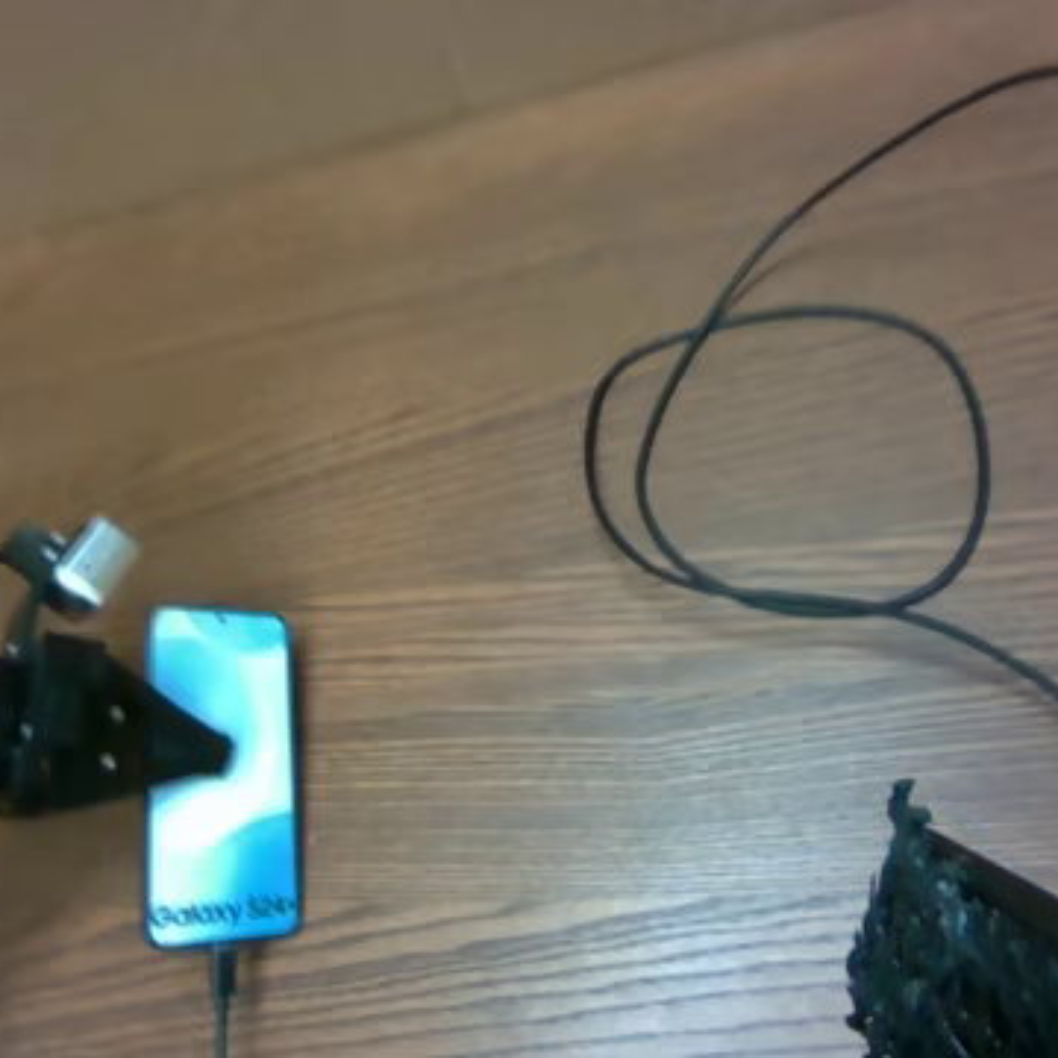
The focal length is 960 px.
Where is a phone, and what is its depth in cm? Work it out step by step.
Position in the image: (221, 650)
Edge pixels: (223, 609), (223, 941)
Size in the image = 941 - 609 = 332 px
Actual size ≈ 16.3 cm
Distance from the camera = focal length × actual size / size in the image = 960 × 16.3 / 332 = 47.1 cm
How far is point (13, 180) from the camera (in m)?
0.763
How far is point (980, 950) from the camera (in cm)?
7.8
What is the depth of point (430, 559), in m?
0.530
